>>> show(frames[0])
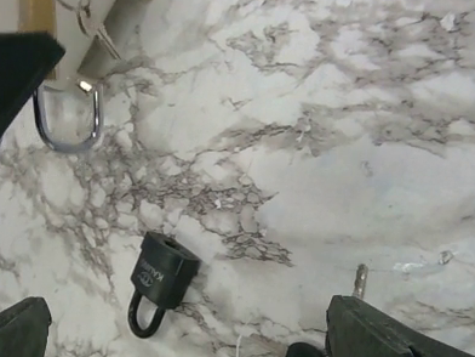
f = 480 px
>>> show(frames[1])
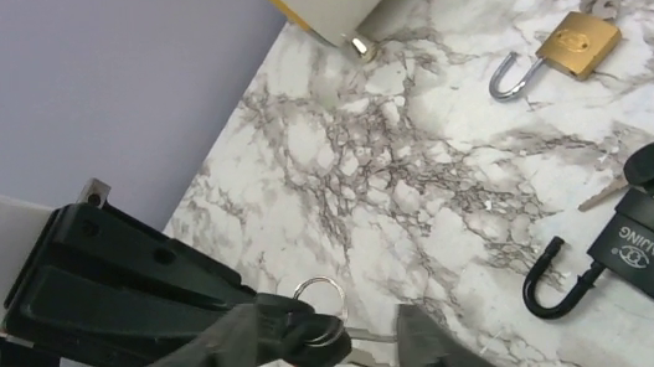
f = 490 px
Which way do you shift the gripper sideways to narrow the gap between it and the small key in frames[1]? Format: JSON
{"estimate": "right"}
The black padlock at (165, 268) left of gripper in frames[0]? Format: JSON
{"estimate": true}
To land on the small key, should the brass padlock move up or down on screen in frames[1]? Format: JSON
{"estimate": "down"}
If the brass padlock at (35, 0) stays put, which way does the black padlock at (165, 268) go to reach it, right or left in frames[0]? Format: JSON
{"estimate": "left"}
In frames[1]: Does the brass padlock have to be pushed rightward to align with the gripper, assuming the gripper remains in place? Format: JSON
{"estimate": false}
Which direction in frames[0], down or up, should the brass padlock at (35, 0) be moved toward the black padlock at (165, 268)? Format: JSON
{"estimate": "down"}
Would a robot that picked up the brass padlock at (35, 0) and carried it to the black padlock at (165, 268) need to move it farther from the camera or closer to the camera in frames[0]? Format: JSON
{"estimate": "farther"}
